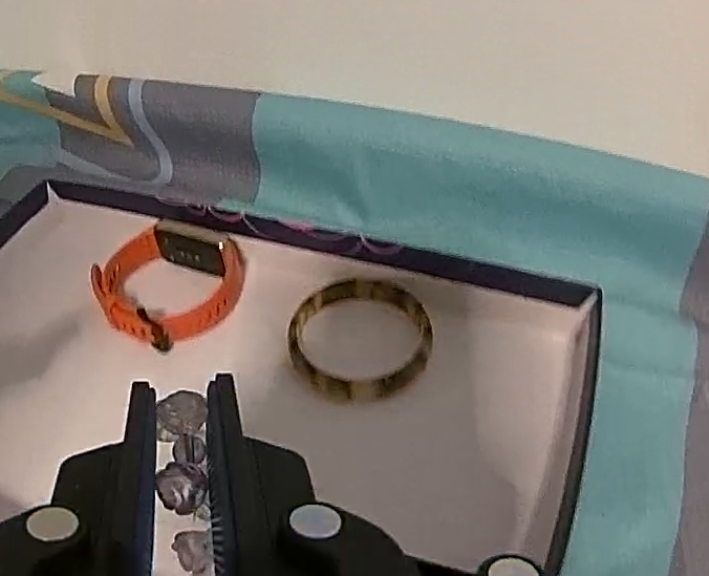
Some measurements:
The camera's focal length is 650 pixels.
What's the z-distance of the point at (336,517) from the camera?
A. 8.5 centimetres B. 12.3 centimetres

A

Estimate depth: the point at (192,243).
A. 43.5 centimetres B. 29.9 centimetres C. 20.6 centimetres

B

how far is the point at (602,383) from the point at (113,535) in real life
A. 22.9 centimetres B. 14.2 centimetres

A

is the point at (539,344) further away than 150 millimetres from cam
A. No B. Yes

B

